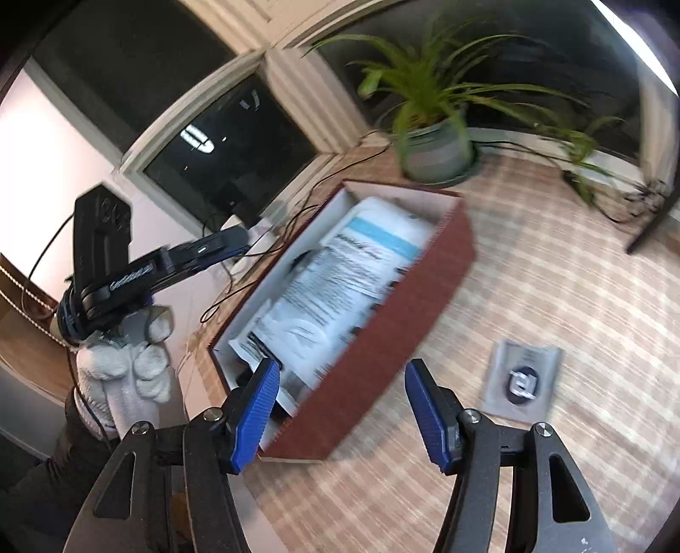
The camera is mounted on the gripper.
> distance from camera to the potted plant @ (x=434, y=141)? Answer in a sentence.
The potted plant @ (x=434, y=141) has a depth from the camera of 30.9 centimetres.
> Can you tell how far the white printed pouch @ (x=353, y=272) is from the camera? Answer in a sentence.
The image puts the white printed pouch @ (x=353, y=272) at a depth of 26.0 centimetres.
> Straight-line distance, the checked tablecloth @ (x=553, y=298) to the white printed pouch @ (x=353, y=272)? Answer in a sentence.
The distance from the checked tablecloth @ (x=553, y=298) to the white printed pouch @ (x=353, y=272) is 22.2 centimetres.
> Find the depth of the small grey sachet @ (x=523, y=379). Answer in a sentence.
The scene depth at the small grey sachet @ (x=523, y=379) is 19.4 centimetres.
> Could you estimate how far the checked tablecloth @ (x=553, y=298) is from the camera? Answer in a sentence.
The z-distance from the camera to the checked tablecloth @ (x=553, y=298) is 21.5 centimetres.
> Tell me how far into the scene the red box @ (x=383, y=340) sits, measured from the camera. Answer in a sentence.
The z-distance from the camera to the red box @ (x=383, y=340) is 22.7 centimetres.
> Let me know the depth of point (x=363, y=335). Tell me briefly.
Looking through the camera, point (x=363, y=335) is about 20.7 centimetres away.
